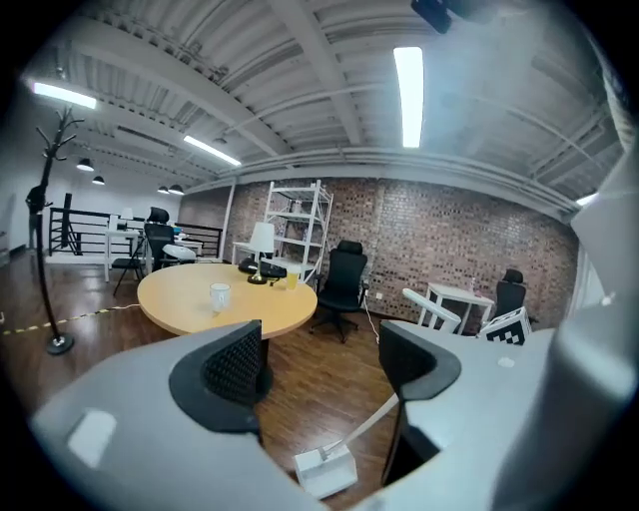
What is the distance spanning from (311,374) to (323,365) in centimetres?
16.2

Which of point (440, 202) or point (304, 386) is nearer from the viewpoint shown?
point (304, 386)

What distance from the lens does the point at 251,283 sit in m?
0.853

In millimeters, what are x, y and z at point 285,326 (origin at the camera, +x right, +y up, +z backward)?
(-131, -267, -497)

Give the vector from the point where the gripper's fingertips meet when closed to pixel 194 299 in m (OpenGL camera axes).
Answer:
(-0.529, -0.143, -0.384)

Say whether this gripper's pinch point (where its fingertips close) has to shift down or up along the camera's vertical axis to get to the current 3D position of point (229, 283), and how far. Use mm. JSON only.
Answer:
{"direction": "down", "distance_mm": 128}

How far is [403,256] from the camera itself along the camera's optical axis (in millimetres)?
2208

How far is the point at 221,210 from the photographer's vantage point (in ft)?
13.305

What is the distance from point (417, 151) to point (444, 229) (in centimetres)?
123.2

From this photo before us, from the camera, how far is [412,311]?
6.915 ft

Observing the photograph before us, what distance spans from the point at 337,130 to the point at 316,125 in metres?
0.369

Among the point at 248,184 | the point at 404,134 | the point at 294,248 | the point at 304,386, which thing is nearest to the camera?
the point at 304,386

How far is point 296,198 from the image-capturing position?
2835 mm

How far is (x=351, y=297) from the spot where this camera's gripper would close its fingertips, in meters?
1.808

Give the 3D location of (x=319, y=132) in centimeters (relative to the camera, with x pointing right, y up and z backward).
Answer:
(-3.1, 207.2, -220.1)

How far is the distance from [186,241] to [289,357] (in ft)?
6.900

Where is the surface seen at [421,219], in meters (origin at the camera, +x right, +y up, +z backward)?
(1.575, 0.522, -2.098)

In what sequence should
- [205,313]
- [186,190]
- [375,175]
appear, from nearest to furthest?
[205,313], [375,175], [186,190]

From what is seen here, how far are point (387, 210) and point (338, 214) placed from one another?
84.5cm

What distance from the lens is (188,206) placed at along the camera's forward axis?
5012 mm

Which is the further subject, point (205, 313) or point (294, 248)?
point (294, 248)

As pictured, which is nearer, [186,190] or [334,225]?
[334,225]

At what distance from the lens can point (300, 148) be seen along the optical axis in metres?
2.790

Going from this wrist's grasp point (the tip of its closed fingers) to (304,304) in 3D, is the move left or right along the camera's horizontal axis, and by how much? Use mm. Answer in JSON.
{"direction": "left", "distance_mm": 96}

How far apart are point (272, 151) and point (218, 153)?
1.015 m

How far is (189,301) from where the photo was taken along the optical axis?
0.467 m

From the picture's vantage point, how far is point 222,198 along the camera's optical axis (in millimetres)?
4068
